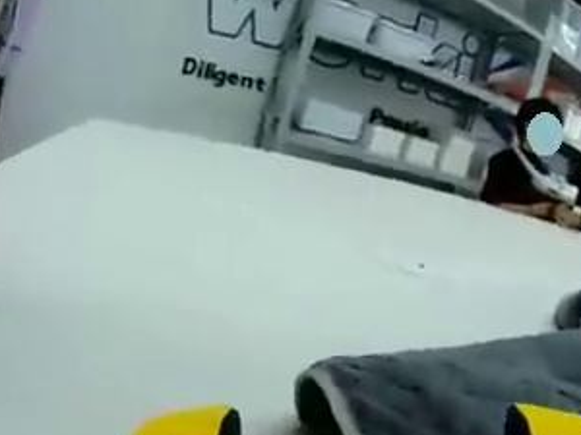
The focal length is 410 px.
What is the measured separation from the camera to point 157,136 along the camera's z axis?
0.80 metres

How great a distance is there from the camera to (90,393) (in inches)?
6.03

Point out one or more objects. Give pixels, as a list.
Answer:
- grey towel (545, 397)

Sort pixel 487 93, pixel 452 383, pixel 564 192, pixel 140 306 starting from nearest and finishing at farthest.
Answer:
1. pixel 452 383
2. pixel 140 306
3. pixel 564 192
4. pixel 487 93

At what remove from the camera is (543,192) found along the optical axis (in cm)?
143.2

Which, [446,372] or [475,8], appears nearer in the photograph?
[446,372]

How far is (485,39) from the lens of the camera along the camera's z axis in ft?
8.94

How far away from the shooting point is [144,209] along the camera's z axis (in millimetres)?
387

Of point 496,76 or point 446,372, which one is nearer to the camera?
point 446,372

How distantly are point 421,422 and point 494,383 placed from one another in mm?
51

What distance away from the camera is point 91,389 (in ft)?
0.51

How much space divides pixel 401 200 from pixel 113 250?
631 millimetres

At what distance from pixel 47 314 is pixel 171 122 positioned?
2.41 m

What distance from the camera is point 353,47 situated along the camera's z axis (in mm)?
2049

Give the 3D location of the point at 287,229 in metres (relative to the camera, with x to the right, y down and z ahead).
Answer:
(-0.003, 0.012, 0.440)

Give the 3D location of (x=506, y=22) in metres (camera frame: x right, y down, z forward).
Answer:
(1.337, -1.303, 2.178)

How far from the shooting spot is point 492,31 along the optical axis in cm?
253.3

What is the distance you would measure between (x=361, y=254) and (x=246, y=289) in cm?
17.0
